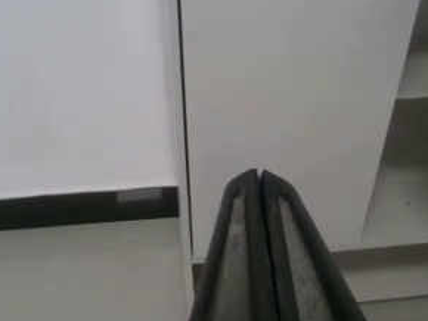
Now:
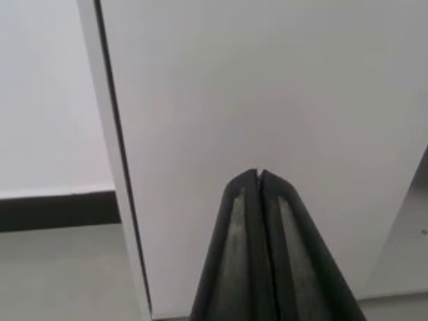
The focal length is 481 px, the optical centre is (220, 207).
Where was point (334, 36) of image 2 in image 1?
[329, 25]
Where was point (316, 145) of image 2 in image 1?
[320, 104]
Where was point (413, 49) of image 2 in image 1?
[378, 35]
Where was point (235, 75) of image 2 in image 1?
[269, 51]
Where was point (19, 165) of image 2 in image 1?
[80, 164]
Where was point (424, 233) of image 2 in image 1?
[403, 203]
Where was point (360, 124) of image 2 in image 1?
[348, 89]
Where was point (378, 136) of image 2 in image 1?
[361, 98]
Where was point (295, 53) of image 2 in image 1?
[306, 37]
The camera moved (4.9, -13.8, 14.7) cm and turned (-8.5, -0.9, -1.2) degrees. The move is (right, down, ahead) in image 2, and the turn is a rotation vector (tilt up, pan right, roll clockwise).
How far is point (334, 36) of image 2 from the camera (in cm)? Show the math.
In image 1: (329, 25)
Lens distortion: small
With the camera's turn undone = (329, 25) rotated by (8.5, 0.9, 1.2) degrees = (350, -60)
Disparity in y = -60 - 36 = -96 px
Pixels from centre = -60 - 207 = -267 px
Depth = (focal length · move down - pixels from centre · move ahead) / disparity = (481 · (-13.8) - (-267) · 14.7) / (-96) = (-6637.8 - (-3924.9)) / (-96) = -2712.9 / (-96) = 28.3 cm
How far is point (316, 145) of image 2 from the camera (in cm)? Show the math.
In image 1: (320, 104)
Lens distortion: small
With the camera's turn undone = (320, 104) rotated by (8.5, 0.9, 1.2) degrees = (336, 28)
Disparity in y = 28 - 145 = -117 px
Pixels from centre = 28 - 207 = -179 px
Depth = (focal length · move down - pixels from centre · move ahead) / disparity = (481 · (-13.8) - (-179) · 14.7) / (-117) = (-6637.8 - (-2631.3)) / (-117) = -4006.5 / (-117) = 34.2 cm
